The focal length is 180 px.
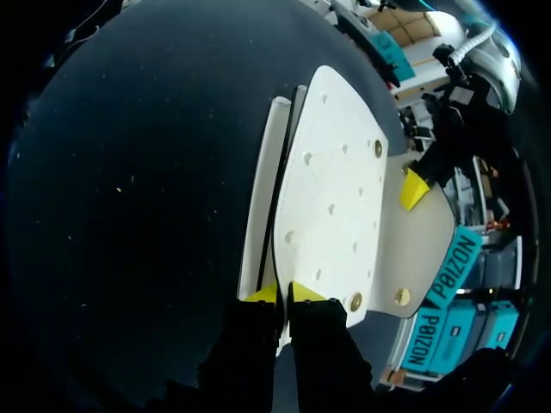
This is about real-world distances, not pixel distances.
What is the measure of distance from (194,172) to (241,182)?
0.107ft

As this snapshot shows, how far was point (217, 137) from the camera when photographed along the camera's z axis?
10.8 centimetres

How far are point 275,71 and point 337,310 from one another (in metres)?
0.20

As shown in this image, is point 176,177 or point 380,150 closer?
point 176,177

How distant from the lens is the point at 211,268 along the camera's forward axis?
0.10m

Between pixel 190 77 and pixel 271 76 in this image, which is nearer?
pixel 190 77

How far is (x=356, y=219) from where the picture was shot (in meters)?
0.16

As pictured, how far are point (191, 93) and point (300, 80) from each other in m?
0.13

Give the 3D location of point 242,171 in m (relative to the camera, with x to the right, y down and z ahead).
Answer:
(-0.029, -0.028, 0.119)

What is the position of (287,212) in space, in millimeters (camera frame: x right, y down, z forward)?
(1, 0, 110)

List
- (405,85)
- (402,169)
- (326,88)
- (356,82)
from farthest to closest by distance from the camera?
1. (405,85)
2. (356,82)
3. (402,169)
4. (326,88)

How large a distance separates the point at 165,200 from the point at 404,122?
7.147 feet

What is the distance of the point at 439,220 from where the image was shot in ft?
0.44

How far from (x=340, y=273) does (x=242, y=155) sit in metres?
0.12

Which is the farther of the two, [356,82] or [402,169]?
[356,82]

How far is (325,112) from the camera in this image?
12.9 centimetres

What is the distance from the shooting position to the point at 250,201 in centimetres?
12.1

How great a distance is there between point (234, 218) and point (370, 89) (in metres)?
0.43

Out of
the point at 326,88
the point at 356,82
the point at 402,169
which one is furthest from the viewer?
the point at 356,82

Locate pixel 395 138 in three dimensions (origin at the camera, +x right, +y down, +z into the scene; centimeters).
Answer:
(28.6, -19.5, 38.0)

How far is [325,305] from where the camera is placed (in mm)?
76

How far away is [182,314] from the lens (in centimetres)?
8.4

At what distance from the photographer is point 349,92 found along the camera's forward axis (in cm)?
14.7
